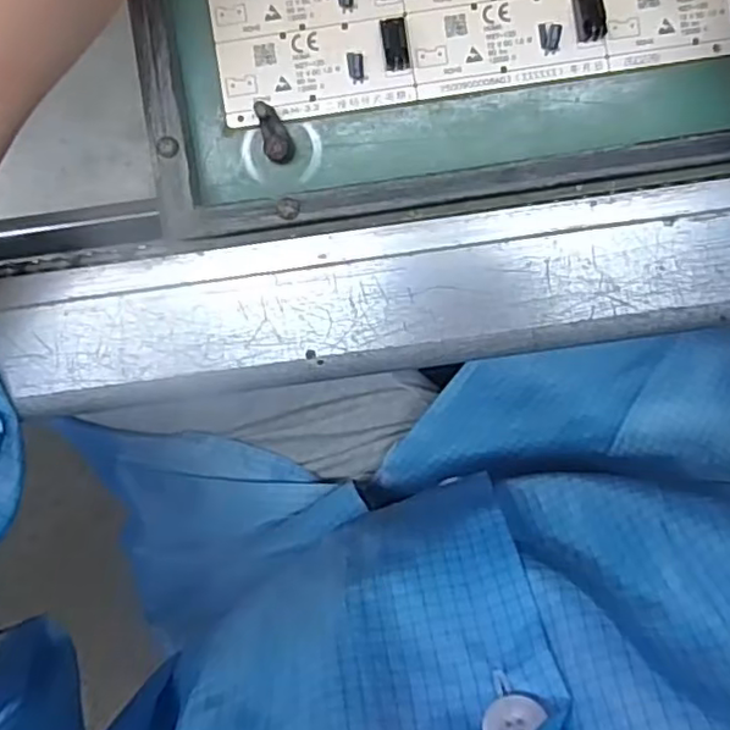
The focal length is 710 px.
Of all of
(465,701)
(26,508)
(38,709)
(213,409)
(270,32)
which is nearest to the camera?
(270,32)

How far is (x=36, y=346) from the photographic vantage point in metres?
0.24

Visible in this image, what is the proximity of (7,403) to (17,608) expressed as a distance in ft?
3.22

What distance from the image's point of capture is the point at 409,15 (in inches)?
8.66

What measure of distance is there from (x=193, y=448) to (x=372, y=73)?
0.974ft

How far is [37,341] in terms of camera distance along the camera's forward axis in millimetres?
242

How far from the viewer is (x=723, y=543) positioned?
0.821 feet

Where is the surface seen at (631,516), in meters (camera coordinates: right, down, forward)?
(0.101, 0.055, 0.282)

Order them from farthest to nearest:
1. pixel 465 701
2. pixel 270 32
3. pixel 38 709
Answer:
pixel 38 709 > pixel 465 701 > pixel 270 32

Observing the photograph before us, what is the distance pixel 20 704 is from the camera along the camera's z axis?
0.972ft

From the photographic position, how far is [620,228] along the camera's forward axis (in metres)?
0.23

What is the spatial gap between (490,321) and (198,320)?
0.10m

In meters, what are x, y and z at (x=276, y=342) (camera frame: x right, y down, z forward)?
(-0.029, -0.009, 0.237)

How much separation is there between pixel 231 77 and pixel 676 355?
0.32 metres

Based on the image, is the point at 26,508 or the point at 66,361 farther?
the point at 26,508

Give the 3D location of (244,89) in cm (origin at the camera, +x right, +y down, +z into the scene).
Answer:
(-4.1, -9.3, 23.0)

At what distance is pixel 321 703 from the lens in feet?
0.81

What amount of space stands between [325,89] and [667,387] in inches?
11.74

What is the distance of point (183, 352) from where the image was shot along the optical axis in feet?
0.79

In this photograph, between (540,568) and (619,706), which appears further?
(540,568)

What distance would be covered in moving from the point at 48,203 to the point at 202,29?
15.8 cm

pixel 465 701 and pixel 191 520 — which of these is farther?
pixel 191 520

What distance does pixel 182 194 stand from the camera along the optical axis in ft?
0.75
